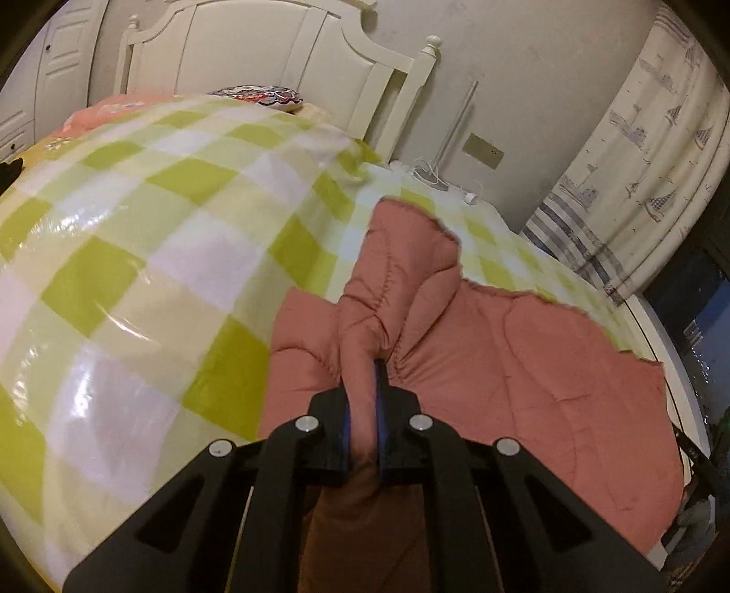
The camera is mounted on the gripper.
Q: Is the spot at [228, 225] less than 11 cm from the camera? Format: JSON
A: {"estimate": false}
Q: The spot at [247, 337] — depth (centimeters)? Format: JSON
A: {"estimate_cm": 14.3}
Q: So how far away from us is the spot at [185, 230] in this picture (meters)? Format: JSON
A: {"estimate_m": 0.143}
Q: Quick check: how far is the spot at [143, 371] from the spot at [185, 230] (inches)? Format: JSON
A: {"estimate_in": 3.5}
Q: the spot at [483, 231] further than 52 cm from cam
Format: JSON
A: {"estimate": false}
